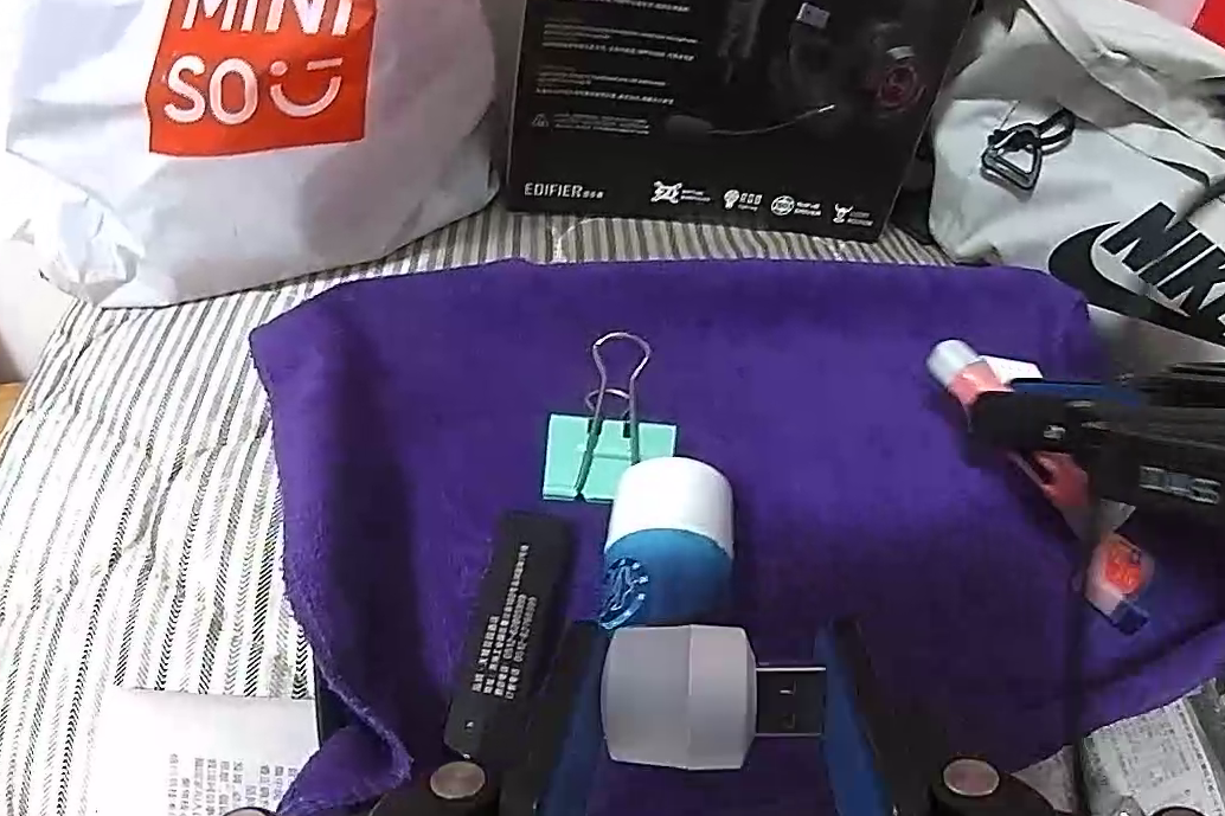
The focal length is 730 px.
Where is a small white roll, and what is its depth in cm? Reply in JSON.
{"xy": [665, 492], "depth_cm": 19.8}
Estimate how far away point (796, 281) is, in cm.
29.1
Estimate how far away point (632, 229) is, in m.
0.35
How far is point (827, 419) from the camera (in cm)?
28.0
